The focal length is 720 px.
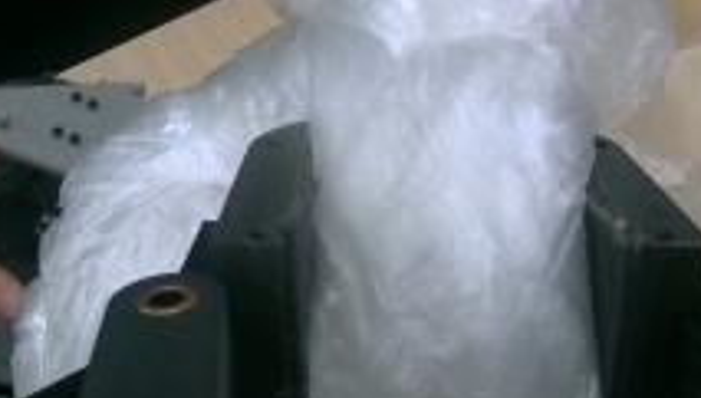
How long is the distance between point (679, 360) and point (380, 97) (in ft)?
0.16

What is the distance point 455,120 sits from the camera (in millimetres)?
91

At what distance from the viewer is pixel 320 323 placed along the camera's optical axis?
0.09 m

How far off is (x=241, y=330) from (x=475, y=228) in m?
0.03

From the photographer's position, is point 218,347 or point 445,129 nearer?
point 218,347

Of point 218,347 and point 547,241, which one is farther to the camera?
point 547,241

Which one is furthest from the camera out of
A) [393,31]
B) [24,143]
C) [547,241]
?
[24,143]

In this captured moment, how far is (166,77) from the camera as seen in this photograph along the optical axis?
1.682 feet

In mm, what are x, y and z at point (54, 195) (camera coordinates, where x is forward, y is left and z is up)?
(310, 127, 2)

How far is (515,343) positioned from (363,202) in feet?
0.08

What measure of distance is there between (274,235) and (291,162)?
16 mm

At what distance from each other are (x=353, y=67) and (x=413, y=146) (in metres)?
0.02

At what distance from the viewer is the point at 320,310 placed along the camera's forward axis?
0.09 meters

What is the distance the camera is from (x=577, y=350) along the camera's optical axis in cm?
8.3

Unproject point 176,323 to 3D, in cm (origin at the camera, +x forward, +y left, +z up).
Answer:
(6.7, 1.6, -1.1)

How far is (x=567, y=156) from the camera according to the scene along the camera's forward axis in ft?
0.29

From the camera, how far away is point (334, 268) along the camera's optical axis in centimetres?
8.7

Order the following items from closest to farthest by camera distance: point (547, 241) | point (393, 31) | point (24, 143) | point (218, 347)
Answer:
point (218, 347) → point (547, 241) → point (393, 31) → point (24, 143)

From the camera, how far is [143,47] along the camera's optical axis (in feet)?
1.79

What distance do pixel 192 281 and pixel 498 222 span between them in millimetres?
36

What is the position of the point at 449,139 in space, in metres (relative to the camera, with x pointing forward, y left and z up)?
(0.090, -0.012, 0.008)

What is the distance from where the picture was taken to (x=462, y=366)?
0.270 feet
